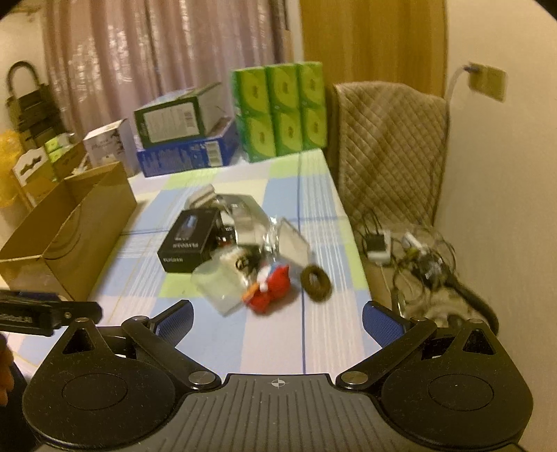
Question: camera to the surface at (218, 201) distance pls
In cm, please. No need to be exact.
Answer: Around 52 centimeters

Question: camera to the surface at (188, 338) distance pls
In cm, please. No need to be exact.
Answer: Around 31 centimeters

Question: camera to the surface at (321, 60) distance pls
In cm, please. No need to be exact.
Answer: Around 65 centimeters

Question: camera to the surface at (377, 428) distance pls
In cm, please. No need to be exact.
Answer: Around 4 centimeters

